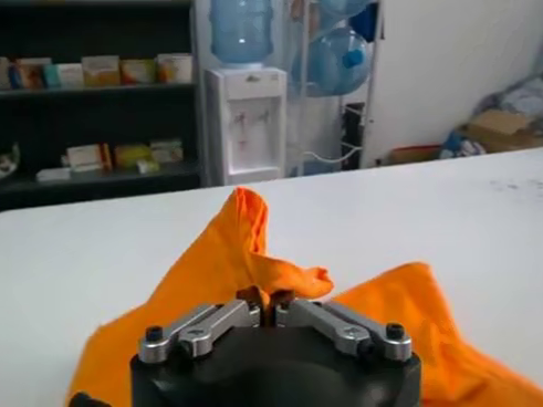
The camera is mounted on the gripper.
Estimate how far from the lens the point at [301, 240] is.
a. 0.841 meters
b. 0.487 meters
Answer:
b
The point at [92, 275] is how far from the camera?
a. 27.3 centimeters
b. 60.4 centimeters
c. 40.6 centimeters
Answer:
c
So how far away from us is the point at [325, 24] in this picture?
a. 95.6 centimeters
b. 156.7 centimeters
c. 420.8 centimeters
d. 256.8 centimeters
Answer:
b
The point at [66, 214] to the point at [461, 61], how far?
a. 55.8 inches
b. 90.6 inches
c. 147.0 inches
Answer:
b
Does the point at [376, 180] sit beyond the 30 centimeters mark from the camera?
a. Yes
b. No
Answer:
a
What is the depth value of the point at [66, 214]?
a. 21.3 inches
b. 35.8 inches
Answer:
a
